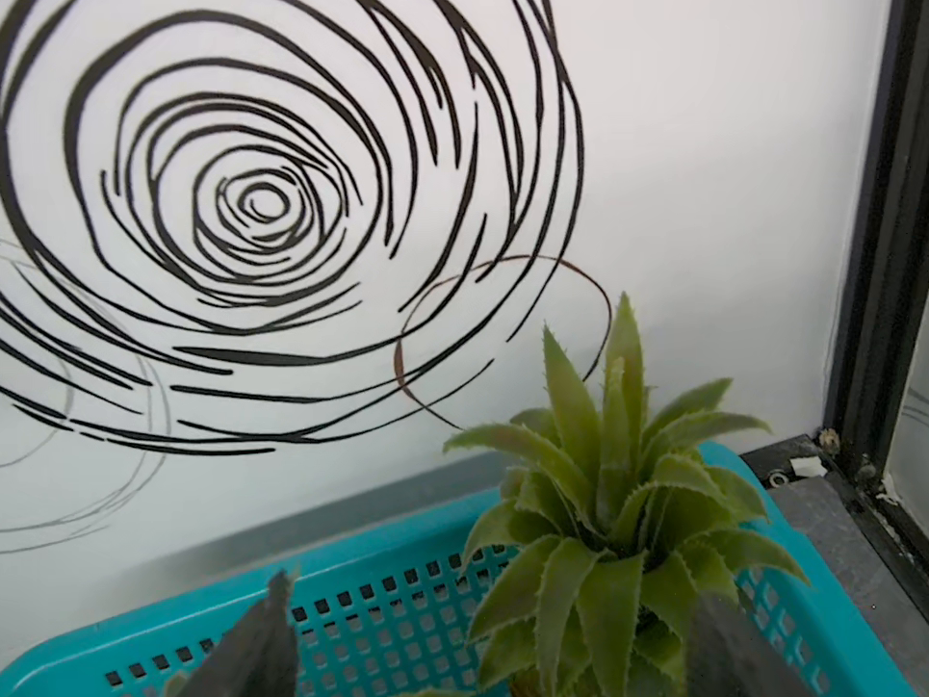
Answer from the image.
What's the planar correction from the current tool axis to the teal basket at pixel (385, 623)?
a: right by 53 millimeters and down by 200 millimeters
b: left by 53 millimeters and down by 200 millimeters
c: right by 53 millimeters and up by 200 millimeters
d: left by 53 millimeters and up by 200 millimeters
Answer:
b
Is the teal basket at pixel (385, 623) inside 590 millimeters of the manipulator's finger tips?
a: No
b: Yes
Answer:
b
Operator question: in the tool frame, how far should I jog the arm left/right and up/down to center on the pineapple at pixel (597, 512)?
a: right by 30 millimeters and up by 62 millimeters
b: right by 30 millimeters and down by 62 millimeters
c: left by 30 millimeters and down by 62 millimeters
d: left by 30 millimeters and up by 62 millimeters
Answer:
b
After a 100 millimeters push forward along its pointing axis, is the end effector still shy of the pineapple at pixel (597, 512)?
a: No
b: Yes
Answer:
a
